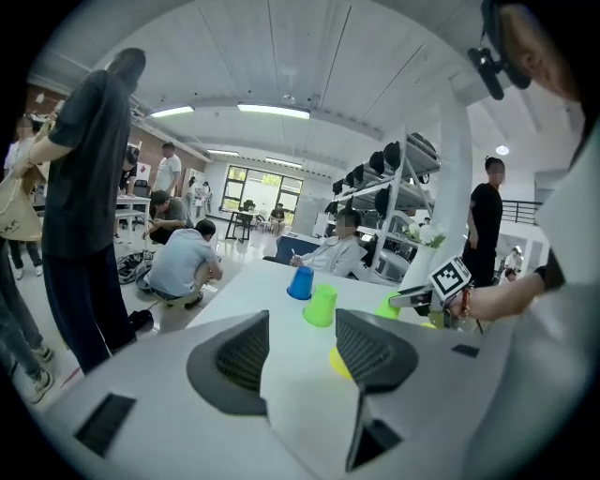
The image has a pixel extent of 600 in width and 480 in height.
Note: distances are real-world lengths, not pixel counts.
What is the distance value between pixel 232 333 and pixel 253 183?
5.225 metres

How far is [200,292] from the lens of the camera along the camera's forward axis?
3.920 ft

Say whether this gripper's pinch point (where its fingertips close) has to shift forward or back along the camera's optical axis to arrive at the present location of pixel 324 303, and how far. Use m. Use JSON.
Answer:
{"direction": "forward", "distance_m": 0.161}

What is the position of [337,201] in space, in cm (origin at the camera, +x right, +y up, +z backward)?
(64.2, 70.5, -237.5)

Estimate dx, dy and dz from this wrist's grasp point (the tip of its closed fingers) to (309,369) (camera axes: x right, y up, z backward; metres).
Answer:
(0.007, -0.144, -0.062)

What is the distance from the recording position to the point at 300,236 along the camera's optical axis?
213.4cm

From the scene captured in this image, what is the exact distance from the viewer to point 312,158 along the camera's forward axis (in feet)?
12.638

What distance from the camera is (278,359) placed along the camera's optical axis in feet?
0.594

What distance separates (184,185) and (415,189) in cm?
621.7

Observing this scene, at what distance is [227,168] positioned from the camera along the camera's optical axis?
446.6 cm

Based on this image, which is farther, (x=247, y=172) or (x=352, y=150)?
(x=247, y=172)

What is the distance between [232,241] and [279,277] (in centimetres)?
320.6

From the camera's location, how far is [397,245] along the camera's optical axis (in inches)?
61.93

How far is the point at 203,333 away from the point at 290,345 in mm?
199

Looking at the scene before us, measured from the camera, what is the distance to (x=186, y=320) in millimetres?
905

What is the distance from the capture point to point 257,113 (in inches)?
89.57

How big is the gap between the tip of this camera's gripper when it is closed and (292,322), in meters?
0.201

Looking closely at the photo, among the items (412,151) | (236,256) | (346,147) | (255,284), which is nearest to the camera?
(255,284)

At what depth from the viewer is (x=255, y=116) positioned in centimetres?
237.3

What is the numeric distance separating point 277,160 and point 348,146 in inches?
86.78

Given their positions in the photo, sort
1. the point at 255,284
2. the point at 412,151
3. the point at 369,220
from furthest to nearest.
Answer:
the point at 369,220
the point at 412,151
the point at 255,284

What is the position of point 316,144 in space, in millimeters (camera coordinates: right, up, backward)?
(418, 2508, -3239)

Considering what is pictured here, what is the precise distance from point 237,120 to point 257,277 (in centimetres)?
384.9

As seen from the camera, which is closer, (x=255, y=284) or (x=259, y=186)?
(x=255, y=284)

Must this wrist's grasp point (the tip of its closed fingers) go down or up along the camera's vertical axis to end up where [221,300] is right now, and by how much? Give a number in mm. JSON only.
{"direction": "down", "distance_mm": 78}

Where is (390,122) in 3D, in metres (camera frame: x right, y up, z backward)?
(1.478, 1.957, -1.670)

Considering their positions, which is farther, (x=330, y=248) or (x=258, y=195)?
(x=258, y=195)
